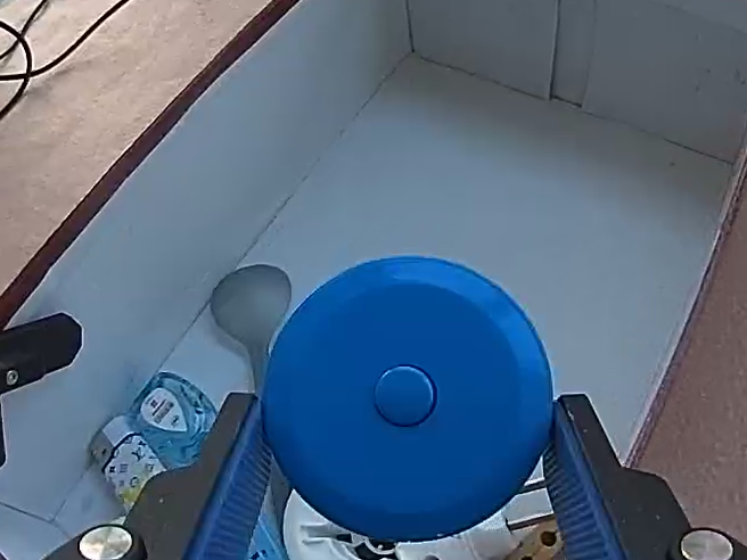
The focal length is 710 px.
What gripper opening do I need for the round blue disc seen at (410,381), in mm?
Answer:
48 mm
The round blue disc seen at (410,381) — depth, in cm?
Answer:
11.2 cm
